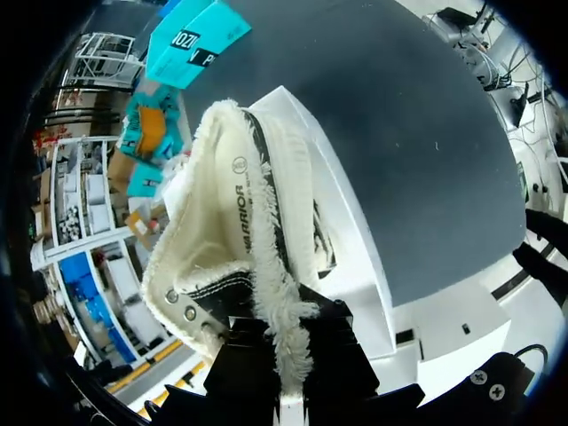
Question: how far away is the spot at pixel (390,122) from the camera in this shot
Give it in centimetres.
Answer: 25.5 cm

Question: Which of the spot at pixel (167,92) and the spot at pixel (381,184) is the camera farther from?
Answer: the spot at pixel (167,92)

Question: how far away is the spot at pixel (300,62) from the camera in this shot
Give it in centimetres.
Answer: 28.9 cm

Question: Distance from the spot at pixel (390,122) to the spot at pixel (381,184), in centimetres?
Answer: 11.2 cm

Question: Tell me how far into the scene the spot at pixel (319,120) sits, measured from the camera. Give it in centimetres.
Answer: 30.5 cm

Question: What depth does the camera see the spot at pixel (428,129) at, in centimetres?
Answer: 22.9 cm

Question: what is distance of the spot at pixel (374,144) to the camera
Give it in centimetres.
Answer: 27.5 cm

